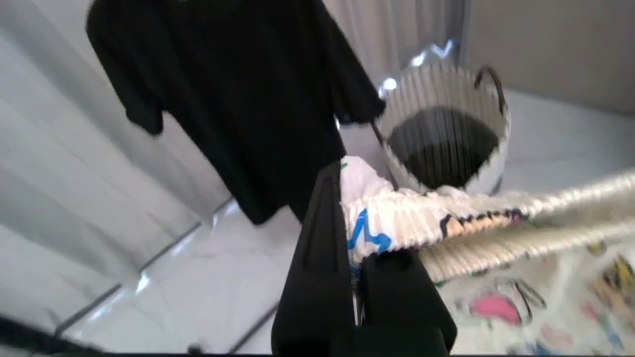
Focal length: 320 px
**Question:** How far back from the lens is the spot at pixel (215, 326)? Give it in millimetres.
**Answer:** roughly 1146mm

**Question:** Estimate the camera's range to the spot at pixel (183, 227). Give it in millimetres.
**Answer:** roughly 1465mm

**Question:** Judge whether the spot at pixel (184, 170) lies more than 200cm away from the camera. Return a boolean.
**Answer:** false

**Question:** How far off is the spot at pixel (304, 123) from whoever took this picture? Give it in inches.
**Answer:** roughly 24.0in

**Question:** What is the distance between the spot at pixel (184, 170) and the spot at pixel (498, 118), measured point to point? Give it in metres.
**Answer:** roughly 1.146m

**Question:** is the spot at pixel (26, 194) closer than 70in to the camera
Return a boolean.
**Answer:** true

